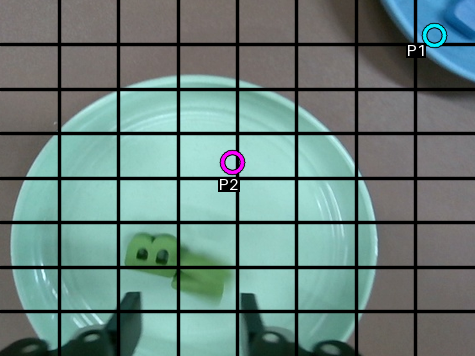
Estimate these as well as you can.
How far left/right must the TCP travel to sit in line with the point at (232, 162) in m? Right by 0.023 m
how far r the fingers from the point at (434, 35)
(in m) 0.193 m
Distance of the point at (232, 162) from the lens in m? 0.185 m
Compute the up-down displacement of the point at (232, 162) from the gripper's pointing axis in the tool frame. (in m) Up by 0.081 m
